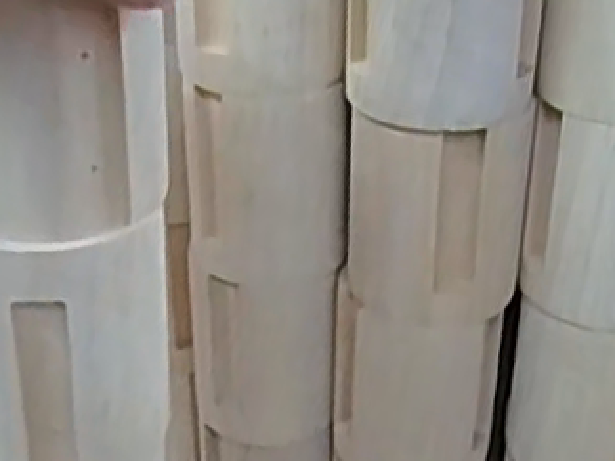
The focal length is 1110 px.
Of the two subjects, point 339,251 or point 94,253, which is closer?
point 94,253

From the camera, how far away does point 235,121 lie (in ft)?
1.620

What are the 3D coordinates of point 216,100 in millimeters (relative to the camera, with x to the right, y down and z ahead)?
(-41, -58, 497)

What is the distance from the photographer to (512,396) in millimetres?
568

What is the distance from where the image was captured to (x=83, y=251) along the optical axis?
36.5cm

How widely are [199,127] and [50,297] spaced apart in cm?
16.4

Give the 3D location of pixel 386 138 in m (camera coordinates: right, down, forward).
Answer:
(0.034, -0.039, 0.471)

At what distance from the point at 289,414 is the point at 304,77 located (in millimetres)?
191

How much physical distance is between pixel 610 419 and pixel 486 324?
0.074 metres

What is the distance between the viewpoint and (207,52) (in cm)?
48.4

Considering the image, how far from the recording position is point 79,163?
0.363 m

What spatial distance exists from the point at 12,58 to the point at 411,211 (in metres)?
0.201

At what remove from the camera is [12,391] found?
1.293 feet

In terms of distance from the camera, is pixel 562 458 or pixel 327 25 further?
pixel 562 458

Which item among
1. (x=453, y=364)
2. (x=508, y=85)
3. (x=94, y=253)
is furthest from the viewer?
(x=453, y=364)

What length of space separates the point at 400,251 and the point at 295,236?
2.23 inches

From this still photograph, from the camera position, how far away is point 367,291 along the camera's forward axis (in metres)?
0.512

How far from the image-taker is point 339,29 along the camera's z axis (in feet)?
1.569

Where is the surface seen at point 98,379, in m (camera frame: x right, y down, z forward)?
(-0.074, 0.053, 0.394)

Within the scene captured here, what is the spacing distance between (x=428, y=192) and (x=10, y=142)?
0.622 ft

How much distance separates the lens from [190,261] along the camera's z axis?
568mm

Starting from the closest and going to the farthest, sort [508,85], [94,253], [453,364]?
1. [94,253]
2. [508,85]
3. [453,364]
